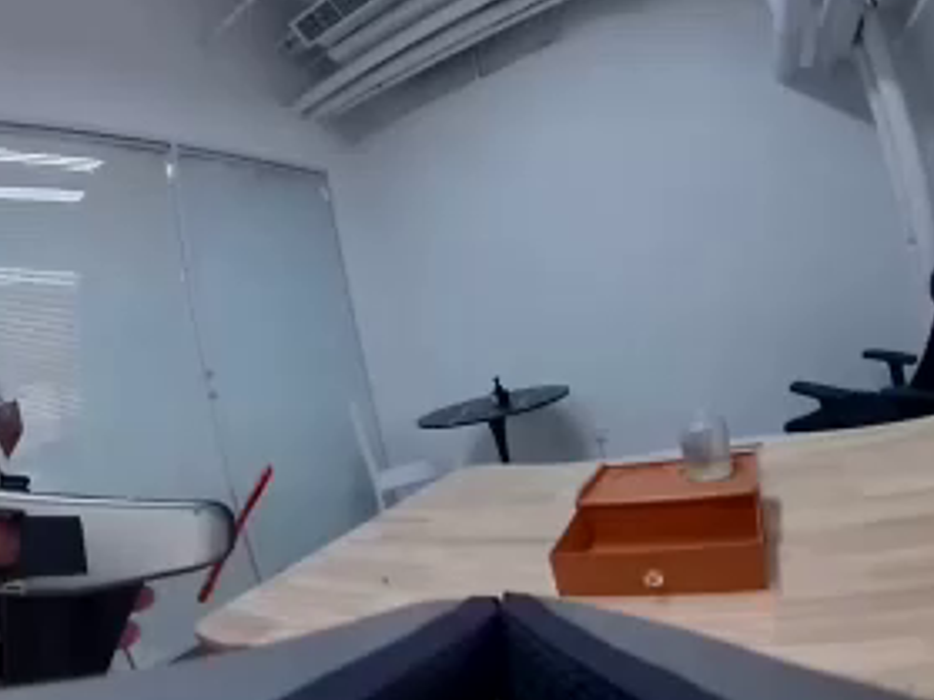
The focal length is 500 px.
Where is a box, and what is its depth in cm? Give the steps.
Position in the image: (647, 530)
Edge pixels: (568, 529), (766, 521)
Apparent size = √((766 − 568)² + (529 − 521)²) = 198 px
Actual size ≈ 25.2 cm
Depth = focal length × actual size ÷ apparent size = 500 × 25.2 ÷ 198 = 63.6 cm
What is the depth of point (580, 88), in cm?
251.3
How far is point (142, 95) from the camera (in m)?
2.07
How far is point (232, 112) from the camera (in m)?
2.52
